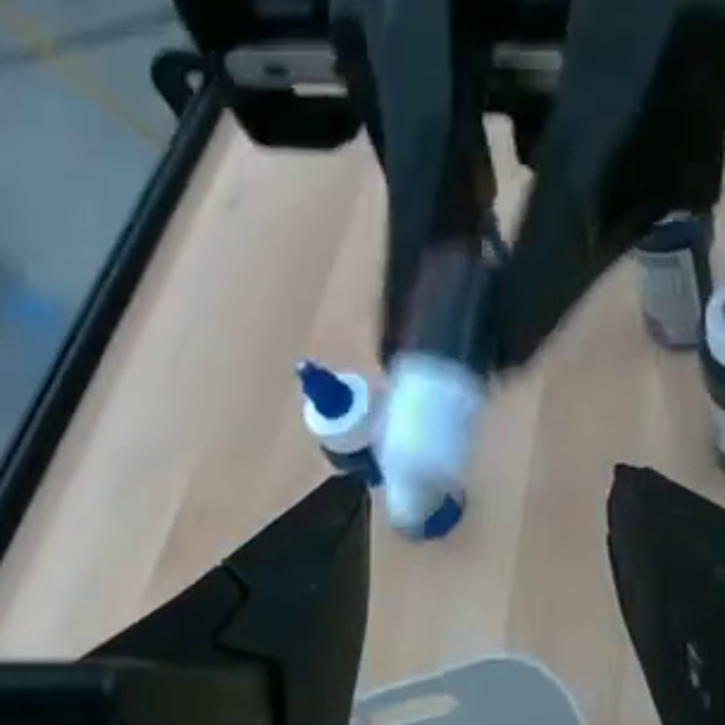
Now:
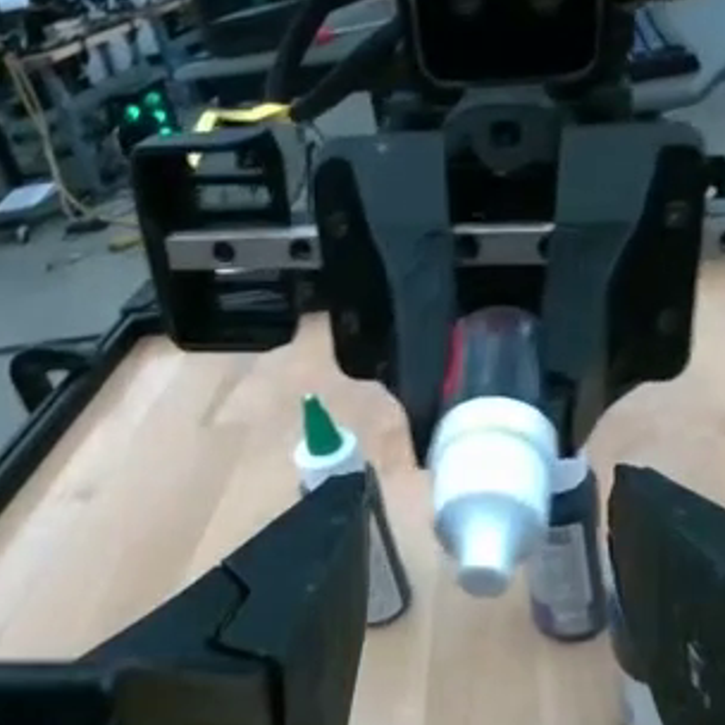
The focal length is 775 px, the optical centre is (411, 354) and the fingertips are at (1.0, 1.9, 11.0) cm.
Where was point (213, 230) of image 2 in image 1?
[268, 44]
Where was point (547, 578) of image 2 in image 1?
[656, 301]
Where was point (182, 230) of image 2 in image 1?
[242, 44]
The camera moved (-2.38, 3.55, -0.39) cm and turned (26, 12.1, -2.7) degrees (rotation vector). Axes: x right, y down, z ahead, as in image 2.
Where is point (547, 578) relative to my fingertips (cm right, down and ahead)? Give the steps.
In image 1: (656, 301)
Lens distortion: small
Corrected for the turn = (656, 301) rotated by (-26, -12.1, 2.7) degrees = (488, 672)
Parallax in y = 672 − 578 = 94 px
Pixels from centre = 672 − 354 = 318 px
Depth = (focal length × move down − pixels from centre × move ahead) / parallax = (775 × 3.55 − 318 × (-0.39)) / 94 = (2751.25 − (-124.02)) / 94 = 2875.27 / 94 = 30.6 cm
Right of the camera = (x − centre x) × depth / focal length = (547 − 411) × 30.6 / 775 = 5.4 cm
Down from the camera = (y − centre y) × depth / focal length = (578 − 354) × 30.6 / 775 = 8.8 cm
Offset = (right, down, depth) − fingertips = (5.4, 8.8, 30.6) − (1.0, 1.9, 11.0) = (4.4, 6.9, 19.6) cm
Between the fingers? no
